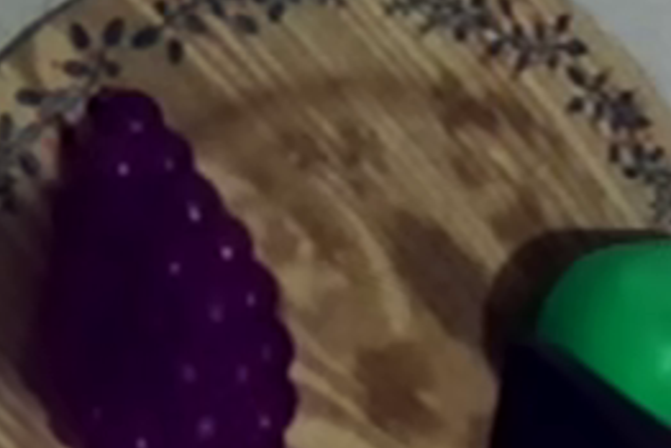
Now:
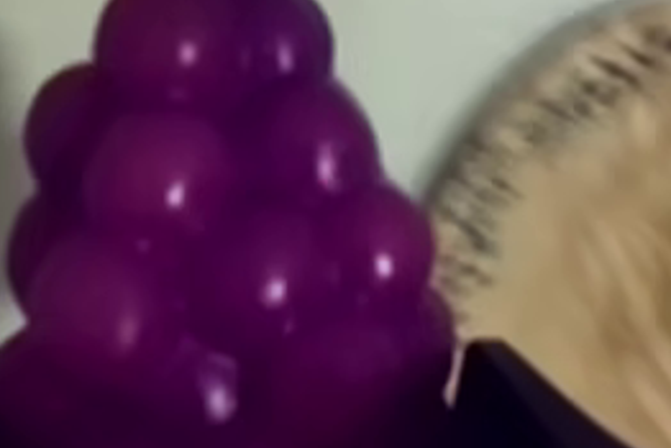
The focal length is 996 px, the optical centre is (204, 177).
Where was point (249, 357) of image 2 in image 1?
moved
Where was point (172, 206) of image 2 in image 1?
moved
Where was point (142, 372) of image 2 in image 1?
moved
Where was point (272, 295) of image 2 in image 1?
moved
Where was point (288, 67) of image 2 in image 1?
moved
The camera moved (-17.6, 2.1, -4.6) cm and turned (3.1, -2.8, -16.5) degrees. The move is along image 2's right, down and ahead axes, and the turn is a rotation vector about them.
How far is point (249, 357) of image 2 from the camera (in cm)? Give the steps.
Match in image 1: it moved, so can't triangulate
Estimated depth ~ 11.1 cm
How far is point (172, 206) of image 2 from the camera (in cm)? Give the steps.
Match in image 1: it moved, so can't triangulate
Estimated depth ~ 11.1 cm
